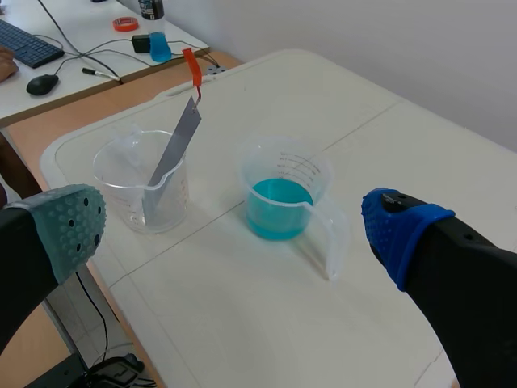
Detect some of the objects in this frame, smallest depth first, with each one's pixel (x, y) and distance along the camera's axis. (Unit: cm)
1. measuring cup: [124, 167], 35.2 cm
2. measuring cup: [285, 184], 38.1 cm
3. black computer mouse: [42, 85], 88.0 cm
4. plastic bottle: [152, 11], 91.5 cm
5. black keyboard: [30, 50], 101.7 cm
6. black power adapter: [140, 43], 103.4 cm
7. red tape roll: [124, 24], 117.1 cm

